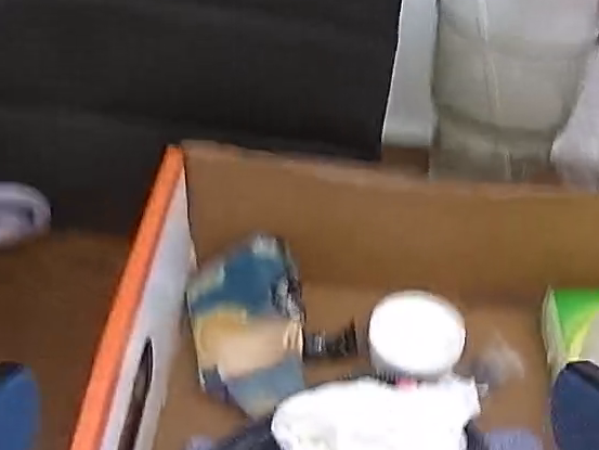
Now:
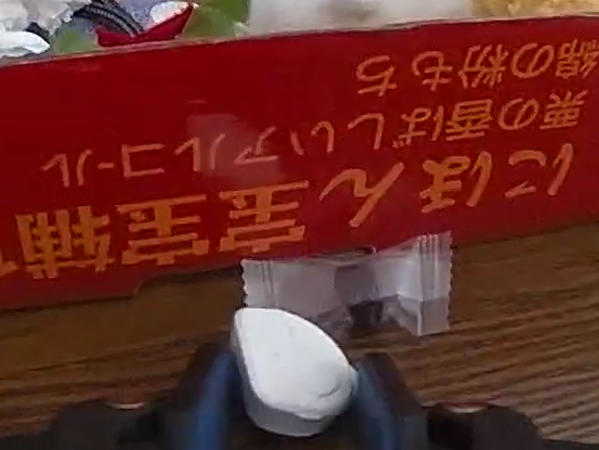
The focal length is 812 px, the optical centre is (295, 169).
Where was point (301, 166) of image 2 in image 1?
out of view
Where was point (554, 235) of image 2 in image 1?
out of view
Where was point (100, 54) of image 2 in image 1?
out of view
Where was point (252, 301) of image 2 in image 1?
out of view
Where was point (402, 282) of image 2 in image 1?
out of view
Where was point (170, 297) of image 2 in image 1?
out of view
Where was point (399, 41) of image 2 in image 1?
out of view
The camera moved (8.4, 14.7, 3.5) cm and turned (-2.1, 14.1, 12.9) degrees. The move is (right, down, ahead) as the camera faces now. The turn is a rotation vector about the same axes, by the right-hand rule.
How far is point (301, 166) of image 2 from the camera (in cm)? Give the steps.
Same point in image 1: out of view, so can't triangulate
Estimated depth: about 17.3 cm
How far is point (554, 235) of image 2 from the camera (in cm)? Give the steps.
Same point in image 1: out of view, so can't triangulate
Estimated depth: about 21.5 cm
